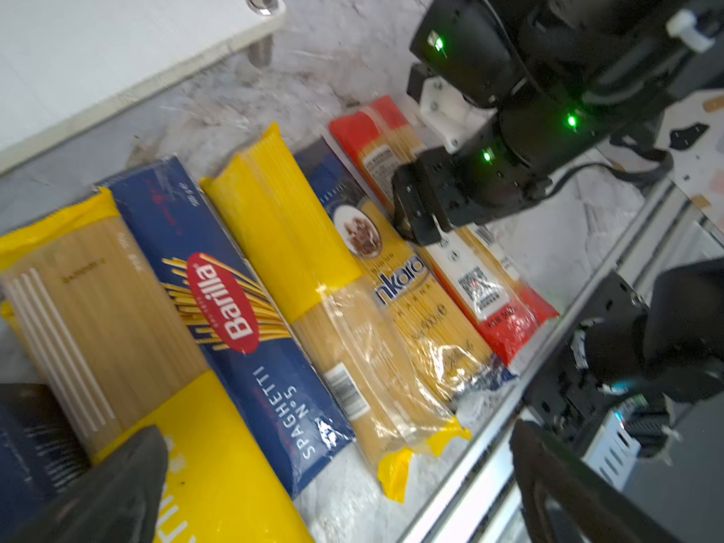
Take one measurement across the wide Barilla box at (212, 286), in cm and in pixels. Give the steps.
Actual size ≈ 25.8 cm
Edges: (140, 168), (323, 466)
Size in the image = √((323 − 140)² + (466 − 168)²) = 350 px
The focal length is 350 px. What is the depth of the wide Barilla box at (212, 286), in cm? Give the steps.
Distance from the camera = focal length × actual size ÷ size in the image = 350 × 25.8 ÷ 350 = 25.8 cm
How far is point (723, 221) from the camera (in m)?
0.492
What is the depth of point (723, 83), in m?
0.137
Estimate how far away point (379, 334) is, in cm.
28.9
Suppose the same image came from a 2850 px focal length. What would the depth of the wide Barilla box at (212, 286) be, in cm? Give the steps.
Distance from the camera = focal length × actual size ÷ size in the image = 2850 × 25.8 ÷ 350 = 210.1 cm
